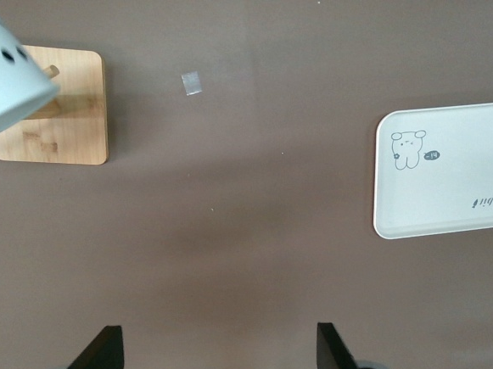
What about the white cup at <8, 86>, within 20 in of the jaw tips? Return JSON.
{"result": true}

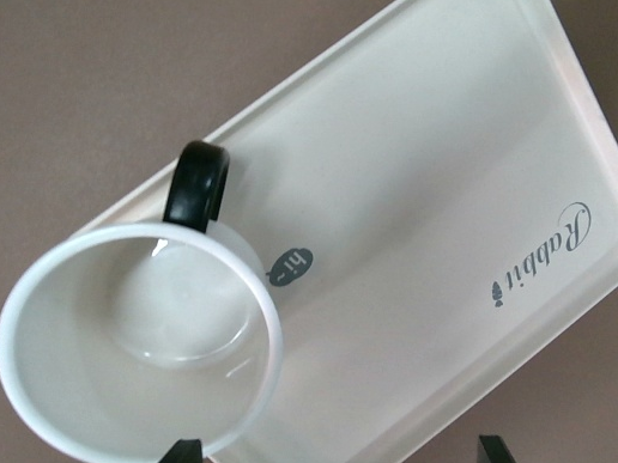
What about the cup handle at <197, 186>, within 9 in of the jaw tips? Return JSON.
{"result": true}

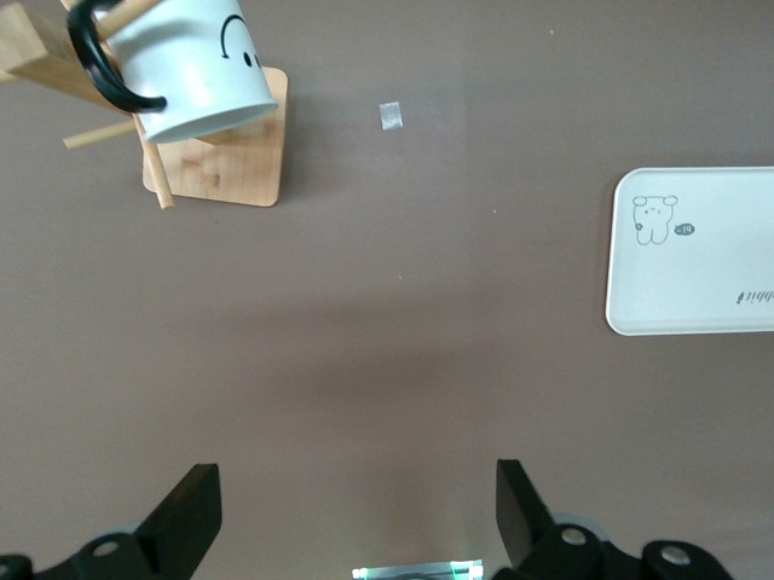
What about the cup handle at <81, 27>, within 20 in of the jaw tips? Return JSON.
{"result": true}

